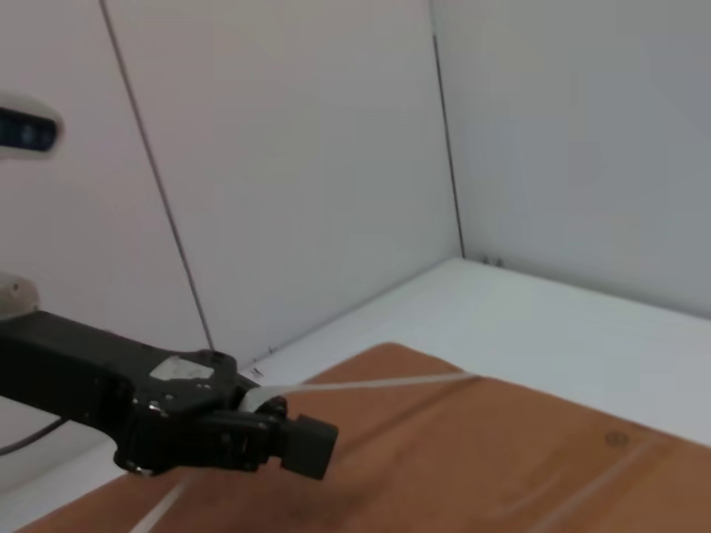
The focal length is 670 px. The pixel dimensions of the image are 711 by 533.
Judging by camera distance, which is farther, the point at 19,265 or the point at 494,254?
the point at 494,254

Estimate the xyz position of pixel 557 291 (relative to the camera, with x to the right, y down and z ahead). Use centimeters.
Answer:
(26.1, 3.1, 90.6)

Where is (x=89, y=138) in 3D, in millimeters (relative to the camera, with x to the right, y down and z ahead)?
(-291, -138, 721)

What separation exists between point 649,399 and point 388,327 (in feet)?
1.165

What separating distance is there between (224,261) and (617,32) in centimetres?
52.9

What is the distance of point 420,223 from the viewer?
104.7 cm

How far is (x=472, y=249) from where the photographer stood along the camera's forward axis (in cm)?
109.1

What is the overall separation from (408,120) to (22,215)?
53.3 centimetres

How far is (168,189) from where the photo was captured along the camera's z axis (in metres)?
0.785

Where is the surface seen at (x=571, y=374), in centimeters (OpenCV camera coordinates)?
(22.2, 11.4, 71.9)

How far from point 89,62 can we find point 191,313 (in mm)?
310

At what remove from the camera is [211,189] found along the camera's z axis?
0.819 meters

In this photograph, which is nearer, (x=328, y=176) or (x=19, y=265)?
(x=19, y=265)

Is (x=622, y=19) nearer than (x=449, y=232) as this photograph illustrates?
Yes

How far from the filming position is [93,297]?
0.761 meters

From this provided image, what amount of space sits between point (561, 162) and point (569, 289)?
0.554 feet

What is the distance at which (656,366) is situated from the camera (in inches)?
27.58

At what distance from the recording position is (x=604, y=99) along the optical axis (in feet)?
2.597

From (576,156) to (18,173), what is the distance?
2.105 ft

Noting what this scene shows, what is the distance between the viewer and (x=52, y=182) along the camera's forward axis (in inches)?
27.88

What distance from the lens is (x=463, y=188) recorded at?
105.6 cm
